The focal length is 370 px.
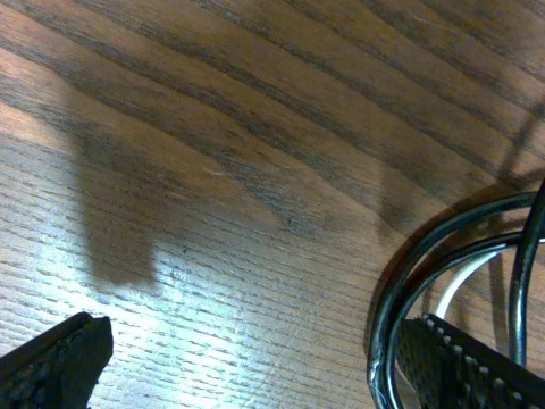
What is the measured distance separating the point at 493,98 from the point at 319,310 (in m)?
0.084

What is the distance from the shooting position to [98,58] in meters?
0.092

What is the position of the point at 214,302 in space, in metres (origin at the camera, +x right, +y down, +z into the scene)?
(-0.019, 0.032, 0.118)

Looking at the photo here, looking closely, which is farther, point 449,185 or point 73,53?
point 449,185

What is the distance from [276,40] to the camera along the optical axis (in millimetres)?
97

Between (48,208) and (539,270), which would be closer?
(48,208)

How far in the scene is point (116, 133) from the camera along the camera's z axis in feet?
0.322

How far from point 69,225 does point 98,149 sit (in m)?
0.024

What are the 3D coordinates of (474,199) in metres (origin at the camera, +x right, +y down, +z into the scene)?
(0.064, -0.002, 0.119)

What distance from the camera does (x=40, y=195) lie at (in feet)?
0.330

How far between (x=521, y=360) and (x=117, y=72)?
16.4cm

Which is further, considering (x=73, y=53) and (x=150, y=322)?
(x=150, y=322)

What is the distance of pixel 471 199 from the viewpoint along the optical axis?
119mm

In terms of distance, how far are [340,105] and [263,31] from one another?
29mm

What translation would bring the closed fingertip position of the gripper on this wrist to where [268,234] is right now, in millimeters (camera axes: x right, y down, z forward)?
(4, -25, 18)

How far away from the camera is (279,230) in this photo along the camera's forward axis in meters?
0.113

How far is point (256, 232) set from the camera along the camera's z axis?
0.369 ft

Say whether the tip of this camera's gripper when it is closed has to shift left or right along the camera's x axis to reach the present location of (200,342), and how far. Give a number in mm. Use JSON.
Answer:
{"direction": "left", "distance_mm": 19}

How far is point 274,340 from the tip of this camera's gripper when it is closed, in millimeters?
34

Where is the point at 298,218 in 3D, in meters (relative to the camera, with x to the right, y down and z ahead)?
(0.008, 0.004, 0.113)

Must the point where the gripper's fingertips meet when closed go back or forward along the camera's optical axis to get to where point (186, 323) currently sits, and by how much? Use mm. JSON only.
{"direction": "forward", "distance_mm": 24}

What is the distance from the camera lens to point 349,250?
0.119 meters

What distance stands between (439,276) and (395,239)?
22 mm

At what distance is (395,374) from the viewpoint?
137mm

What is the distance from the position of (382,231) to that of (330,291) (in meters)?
0.026
